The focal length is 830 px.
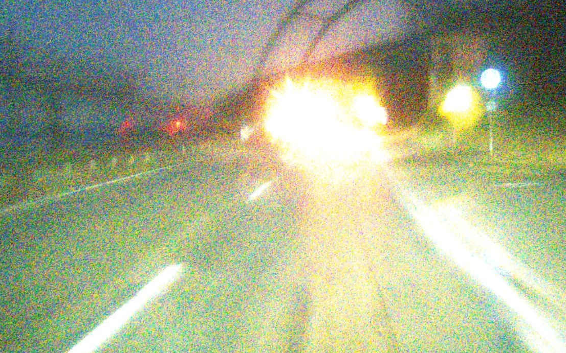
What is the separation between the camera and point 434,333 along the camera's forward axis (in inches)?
255

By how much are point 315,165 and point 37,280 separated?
1771 cm

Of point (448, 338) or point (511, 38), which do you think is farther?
point (511, 38)

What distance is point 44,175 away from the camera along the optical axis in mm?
18204

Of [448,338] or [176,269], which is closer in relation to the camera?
[448,338]

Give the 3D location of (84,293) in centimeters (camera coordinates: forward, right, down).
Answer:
(804, -186, 105)

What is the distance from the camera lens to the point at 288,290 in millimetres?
8030

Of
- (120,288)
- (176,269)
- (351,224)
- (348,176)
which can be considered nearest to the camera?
(120,288)

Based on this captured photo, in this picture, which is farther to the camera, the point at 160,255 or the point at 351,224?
the point at 351,224

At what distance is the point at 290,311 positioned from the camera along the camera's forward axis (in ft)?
24.1

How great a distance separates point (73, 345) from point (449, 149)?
30720mm

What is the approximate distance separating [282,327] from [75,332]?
5.30 feet

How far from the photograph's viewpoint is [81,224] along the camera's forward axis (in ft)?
43.1

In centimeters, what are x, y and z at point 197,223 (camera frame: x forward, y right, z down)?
(1315, -132, 70)

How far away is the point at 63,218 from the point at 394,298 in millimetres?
7777

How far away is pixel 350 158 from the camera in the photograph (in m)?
26.0

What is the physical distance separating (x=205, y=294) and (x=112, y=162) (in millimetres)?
17034

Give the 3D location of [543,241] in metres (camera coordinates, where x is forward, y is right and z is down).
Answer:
(10.49, 3.36, 0.81)

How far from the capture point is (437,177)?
3582 cm

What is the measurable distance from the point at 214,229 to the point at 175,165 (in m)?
15.9

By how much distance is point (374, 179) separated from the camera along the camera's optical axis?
85.1 ft

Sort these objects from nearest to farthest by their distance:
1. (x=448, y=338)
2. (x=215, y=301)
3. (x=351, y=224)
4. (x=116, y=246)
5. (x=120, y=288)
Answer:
(x=448, y=338)
(x=215, y=301)
(x=120, y=288)
(x=116, y=246)
(x=351, y=224)

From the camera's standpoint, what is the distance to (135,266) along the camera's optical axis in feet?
31.5
